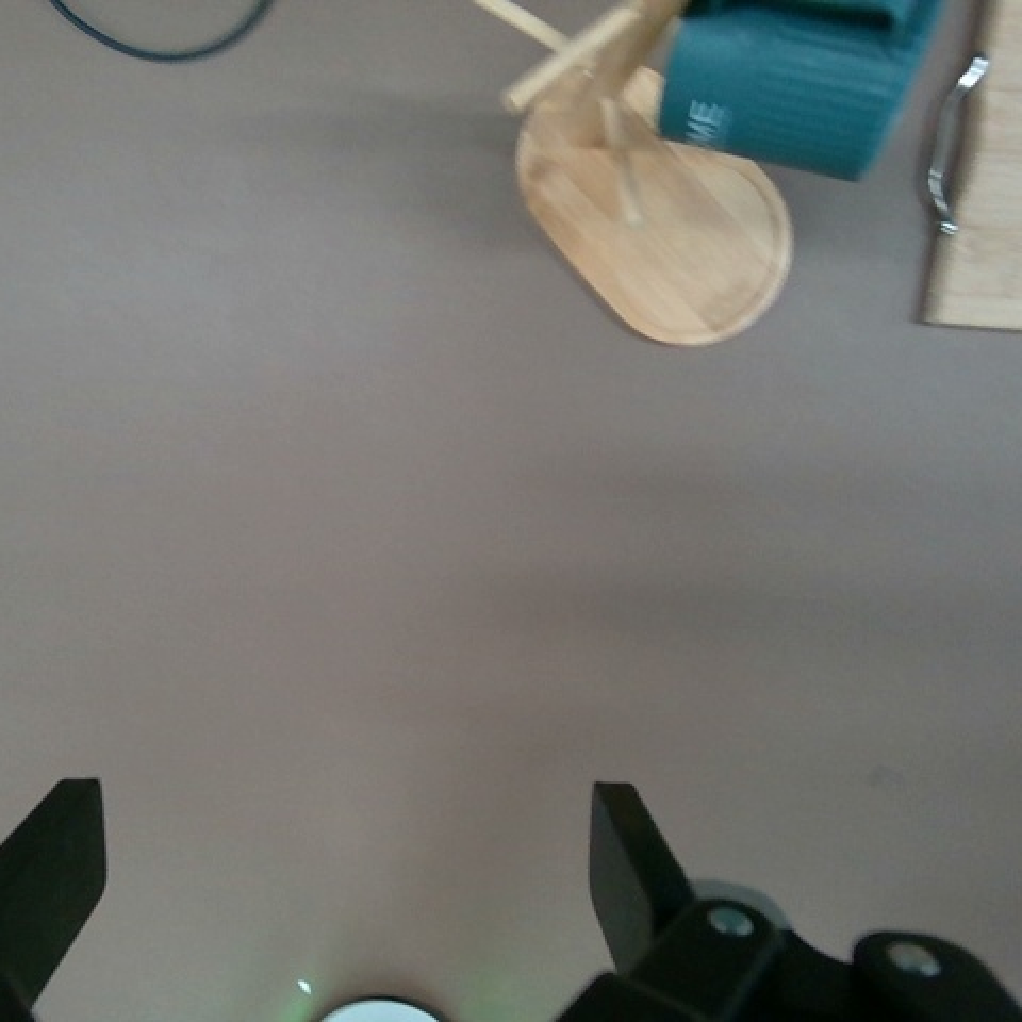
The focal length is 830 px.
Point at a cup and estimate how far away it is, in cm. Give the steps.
Position in the image: (799, 88)
Opposite edges: (673, 40), (908, 94)
Size in pixels = sqrt((908 - 673)^2 + (94 - 40)^2) = 241 px
Physical size ≈ 10.0 cm
Distance from the camera = focal length * physical size / size in pixels = 830 * 10.0 / 241 = 34.4 cm
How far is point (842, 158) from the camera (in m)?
0.37
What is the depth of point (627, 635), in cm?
65.6
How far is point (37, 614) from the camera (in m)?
0.68
